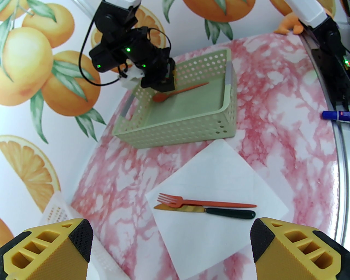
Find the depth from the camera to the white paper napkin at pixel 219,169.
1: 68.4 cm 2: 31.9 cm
2: 31.9 cm
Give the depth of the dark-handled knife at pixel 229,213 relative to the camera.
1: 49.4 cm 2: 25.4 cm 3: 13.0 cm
2: 25.4 cm
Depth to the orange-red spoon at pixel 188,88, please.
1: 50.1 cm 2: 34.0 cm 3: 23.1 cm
1: 50.1 cm
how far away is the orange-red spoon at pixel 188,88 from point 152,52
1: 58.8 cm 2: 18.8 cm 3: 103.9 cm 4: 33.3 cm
2: 18.8 cm
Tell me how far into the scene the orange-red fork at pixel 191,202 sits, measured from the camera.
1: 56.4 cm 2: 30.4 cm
2: 30.4 cm
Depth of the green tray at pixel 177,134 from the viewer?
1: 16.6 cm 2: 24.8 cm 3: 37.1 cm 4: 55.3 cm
3: 37.1 cm
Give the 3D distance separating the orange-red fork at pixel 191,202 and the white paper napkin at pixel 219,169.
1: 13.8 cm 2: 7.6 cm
2: 7.6 cm
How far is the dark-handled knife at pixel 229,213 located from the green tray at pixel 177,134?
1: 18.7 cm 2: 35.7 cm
1: 18.7 cm
